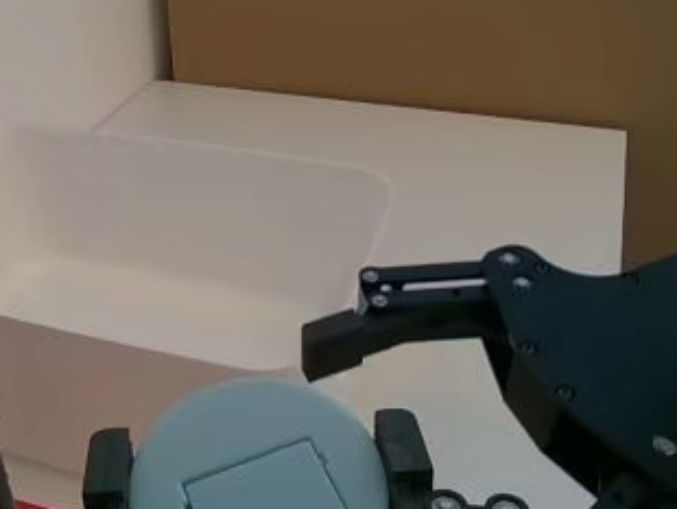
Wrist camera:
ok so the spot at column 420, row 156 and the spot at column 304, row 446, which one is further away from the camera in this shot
spot at column 420, row 156
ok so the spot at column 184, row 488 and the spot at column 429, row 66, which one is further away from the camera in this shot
spot at column 429, row 66
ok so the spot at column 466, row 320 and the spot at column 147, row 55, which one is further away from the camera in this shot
spot at column 147, row 55
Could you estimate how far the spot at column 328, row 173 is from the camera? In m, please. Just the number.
0.536
